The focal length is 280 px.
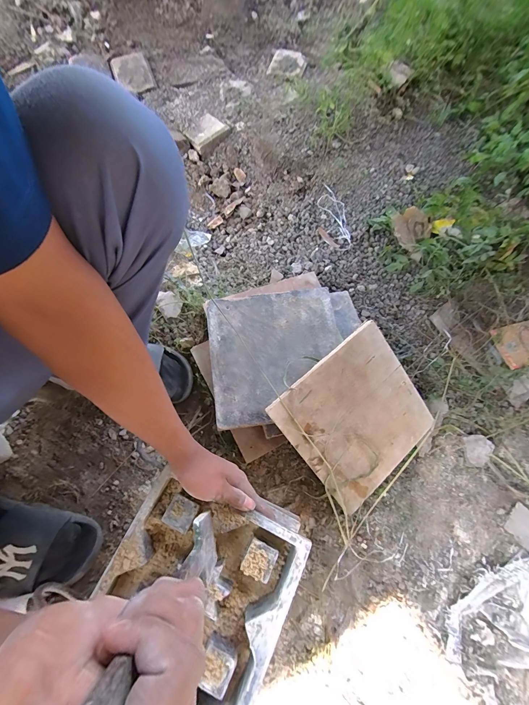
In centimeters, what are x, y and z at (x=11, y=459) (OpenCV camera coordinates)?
(-45.0, 19.0, 50.4)

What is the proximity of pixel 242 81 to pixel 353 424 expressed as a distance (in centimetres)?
98.1

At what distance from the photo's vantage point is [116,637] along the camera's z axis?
0.128 metres

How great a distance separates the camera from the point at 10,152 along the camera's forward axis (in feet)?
0.567

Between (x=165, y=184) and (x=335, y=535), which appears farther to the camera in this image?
(x=335, y=535)

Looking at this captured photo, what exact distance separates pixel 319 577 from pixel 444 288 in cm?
61.8

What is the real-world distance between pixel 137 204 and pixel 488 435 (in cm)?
68.3

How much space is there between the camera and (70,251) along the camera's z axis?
0.715 ft

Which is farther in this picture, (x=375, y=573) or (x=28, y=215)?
(x=375, y=573)

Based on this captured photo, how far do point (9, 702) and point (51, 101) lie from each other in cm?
30.7

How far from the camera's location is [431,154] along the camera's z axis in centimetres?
73.1

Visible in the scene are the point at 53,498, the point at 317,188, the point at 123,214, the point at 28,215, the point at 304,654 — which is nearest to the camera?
the point at 28,215

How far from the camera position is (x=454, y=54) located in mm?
744

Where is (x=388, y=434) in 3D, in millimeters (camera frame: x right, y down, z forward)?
(222, 146, 509)

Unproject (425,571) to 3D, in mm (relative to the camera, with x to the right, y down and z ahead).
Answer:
(276, 375, 486)

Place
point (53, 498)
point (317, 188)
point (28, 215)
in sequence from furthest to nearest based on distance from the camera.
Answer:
1. point (317, 188)
2. point (53, 498)
3. point (28, 215)

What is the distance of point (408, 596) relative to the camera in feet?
1.552

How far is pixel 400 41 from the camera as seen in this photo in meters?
0.752

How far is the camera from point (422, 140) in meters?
0.752

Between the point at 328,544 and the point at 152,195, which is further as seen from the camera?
the point at 328,544

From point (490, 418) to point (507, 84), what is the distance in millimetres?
817

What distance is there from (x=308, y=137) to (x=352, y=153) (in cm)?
12.2

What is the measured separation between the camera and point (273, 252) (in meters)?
0.671
